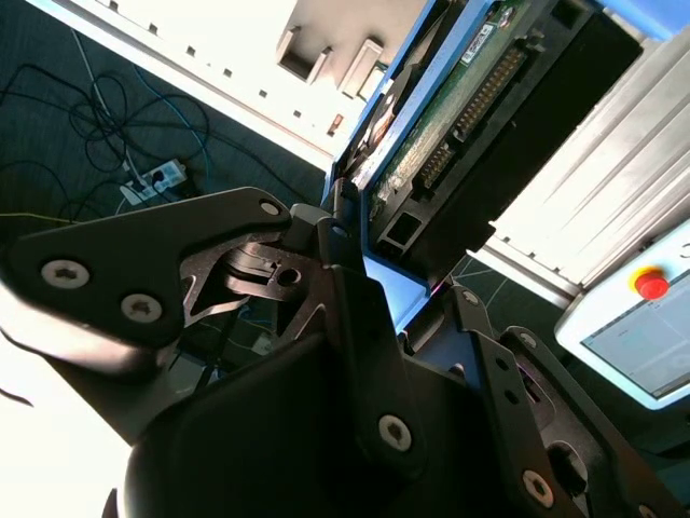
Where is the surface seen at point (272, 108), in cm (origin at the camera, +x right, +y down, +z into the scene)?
(-7.4, -15.4, 44.1)

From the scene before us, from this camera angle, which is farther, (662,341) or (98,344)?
(662,341)

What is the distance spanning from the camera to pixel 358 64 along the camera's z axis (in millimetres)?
398

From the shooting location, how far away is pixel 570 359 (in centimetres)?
155.5

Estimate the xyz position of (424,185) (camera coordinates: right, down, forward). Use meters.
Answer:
(0.024, -0.021, 0.127)

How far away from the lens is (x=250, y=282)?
0.117 meters

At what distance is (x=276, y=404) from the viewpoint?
0.220 feet

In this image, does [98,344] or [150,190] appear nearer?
[98,344]

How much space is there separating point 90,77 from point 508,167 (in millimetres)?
1413

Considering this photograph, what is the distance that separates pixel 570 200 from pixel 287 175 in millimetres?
974

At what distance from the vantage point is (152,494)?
4.9 cm

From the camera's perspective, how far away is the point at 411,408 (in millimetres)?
74

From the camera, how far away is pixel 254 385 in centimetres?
6.8

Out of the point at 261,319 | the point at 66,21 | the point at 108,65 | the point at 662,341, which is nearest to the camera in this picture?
the point at 66,21

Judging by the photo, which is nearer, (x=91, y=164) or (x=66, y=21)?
(x=66, y=21)

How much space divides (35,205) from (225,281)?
165.5cm

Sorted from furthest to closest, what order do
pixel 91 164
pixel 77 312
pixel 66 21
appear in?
pixel 91 164 > pixel 66 21 > pixel 77 312

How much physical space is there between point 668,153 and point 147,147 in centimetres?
129.6

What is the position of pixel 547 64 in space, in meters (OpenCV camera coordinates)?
(0.050, -0.048, 0.105)

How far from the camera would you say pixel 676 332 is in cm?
51.1

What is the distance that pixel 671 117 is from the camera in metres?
0.418

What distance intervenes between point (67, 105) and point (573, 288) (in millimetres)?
1397

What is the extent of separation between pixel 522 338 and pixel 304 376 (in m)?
0.077
